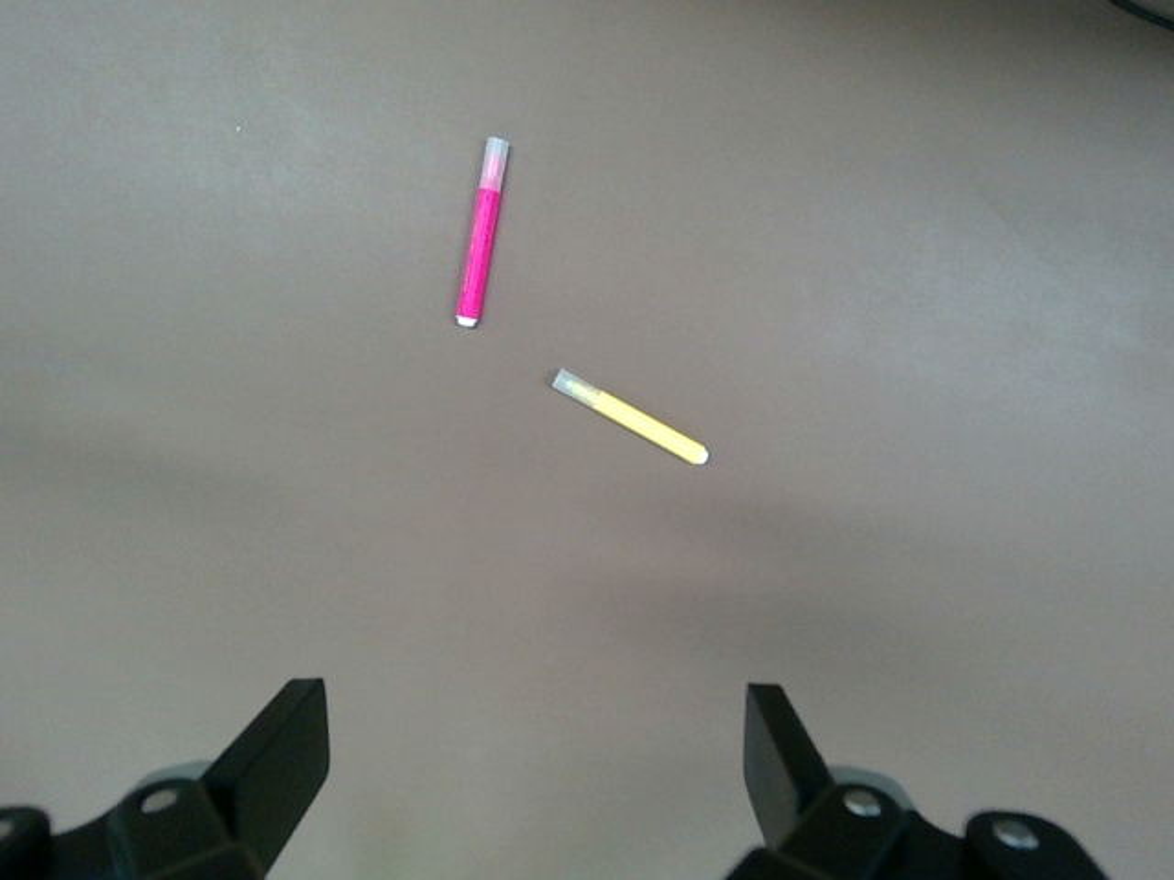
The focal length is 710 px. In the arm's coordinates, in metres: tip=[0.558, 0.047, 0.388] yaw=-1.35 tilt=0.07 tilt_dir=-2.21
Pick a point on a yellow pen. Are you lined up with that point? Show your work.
Yellow pen: at (569, 384)
Going straight down, the gripper lands at: (548, 434)
Error right in the image ≈ 0.017 m
Error up in the image ≈ 0.039 m
Image right, in the arm's axes = (cos(yaw), sin(yaw)) = (cos(-1.35), sin(-1.35)) = (0.219, -0.976)
Image up, in the arm's axes = (-sin(yaw), cos(yaw)) = (0.976, 0.219)
Move = error right × image right + error up × image up = 0.017 × (0.219, -0.976) + 0.039 × (0.976, 0.219) = (0.042, -0.008) m
Goal = tip + move = (0.558, 0.047) + (0.042, -0.008) = (0.600, 0.039) m
Distance to move = √(0.042² + (-0.008)²) = 0.043 m
Lined up (within 0.02 m)? 0.043 ≥ 0.02, so no
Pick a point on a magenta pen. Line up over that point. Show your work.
Magenta pen: at (487, 206)
Going straight down, the gripper lands at: (548, 434)
Error right in the image ≈ -0.040 m
Error up in the image ≈ 0.169 m
Image right, in the arm's axes = (cos(yaw), sin(yaw)) = (cos(-1.35), sin(-1.35)) = (0.219, -0.976)
Image up, in the arm's axes = (-sin(yaw), cos(yaw)) = (0.976, 0.219)
Move = error right × image right + error up × image up = -0.040 × (0.219, -0.976) + 0.169 × (0.976, 0.219) = (0.156, 0.076) m
Goal = tip + move = (0.558, 0.047) + (0.156, 0.076) = (0.714, 0.123) m
Distance to move = √(0.156² + 0.076²) = 0.174 m
Lined up already (within 0.02 m)? 0.174 ≥ 0.02, so no
